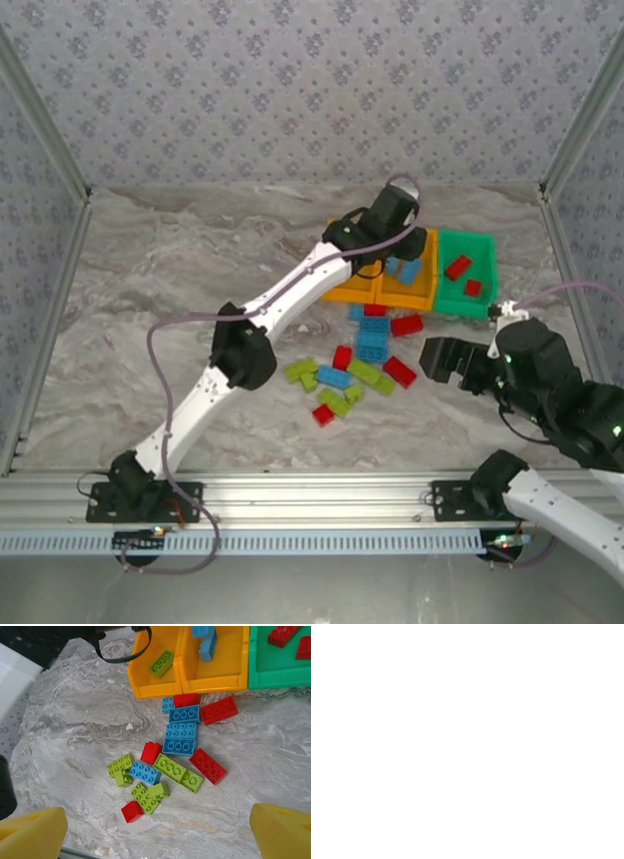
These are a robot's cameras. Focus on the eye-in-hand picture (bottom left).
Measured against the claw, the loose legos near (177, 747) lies right.
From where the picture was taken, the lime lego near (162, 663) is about 457 millimeters away.
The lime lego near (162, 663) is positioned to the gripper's right.
